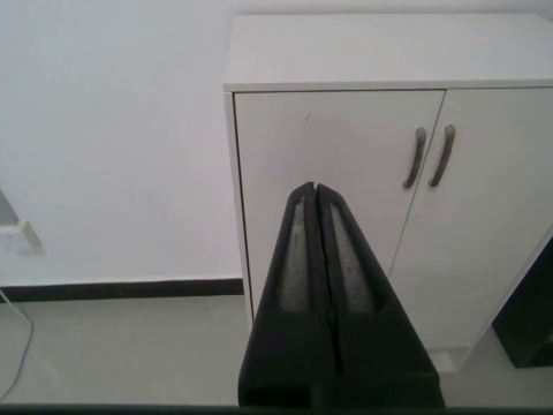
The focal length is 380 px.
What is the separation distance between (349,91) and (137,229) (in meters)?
0.647

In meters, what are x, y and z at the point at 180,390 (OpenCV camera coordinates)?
(-0.219, 0.418, 0.860)

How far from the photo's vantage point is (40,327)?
97.3 cm

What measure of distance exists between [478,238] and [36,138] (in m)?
0.781

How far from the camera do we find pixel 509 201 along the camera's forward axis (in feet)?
1.681

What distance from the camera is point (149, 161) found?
0.749m

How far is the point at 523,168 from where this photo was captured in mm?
476

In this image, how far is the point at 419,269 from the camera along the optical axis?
0.605 m

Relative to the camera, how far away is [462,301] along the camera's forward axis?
674mm

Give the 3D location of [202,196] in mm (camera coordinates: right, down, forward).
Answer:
(-158, -23, 814)

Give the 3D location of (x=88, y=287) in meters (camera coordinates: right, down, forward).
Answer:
(-0.492, 0.210, 0.994)

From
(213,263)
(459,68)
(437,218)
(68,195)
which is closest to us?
(459,68)

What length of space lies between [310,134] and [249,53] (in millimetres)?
119

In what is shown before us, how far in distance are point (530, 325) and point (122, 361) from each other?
3.066 feet

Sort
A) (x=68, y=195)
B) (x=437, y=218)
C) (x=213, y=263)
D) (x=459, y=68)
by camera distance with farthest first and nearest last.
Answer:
1. (x=213, y=263)
2. (x=68, y=195)
3. (x=437, y=218)
4. (x=459, y=68)

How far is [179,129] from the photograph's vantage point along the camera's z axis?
705mm

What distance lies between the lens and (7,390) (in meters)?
0.866

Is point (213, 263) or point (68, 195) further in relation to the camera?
point (213, 263)

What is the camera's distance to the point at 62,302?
3.360ft

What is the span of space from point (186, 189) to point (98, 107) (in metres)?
0.224

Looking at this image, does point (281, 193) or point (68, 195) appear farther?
point (68, 195)

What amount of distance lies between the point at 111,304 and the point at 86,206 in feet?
1.084
